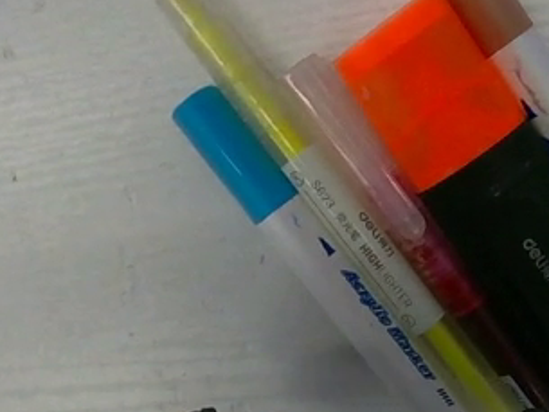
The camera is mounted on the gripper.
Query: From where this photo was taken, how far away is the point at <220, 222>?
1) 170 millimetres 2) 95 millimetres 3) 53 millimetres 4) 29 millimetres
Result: 1)
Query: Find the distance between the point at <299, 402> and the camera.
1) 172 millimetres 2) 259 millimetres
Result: 1)
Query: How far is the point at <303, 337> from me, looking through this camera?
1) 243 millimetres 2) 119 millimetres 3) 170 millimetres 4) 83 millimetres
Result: 3)
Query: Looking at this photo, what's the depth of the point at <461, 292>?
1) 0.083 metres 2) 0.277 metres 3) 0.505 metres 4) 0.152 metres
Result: 4)
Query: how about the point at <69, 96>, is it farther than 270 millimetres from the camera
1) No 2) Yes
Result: 1)
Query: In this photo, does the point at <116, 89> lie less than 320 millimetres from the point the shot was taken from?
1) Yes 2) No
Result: 1)
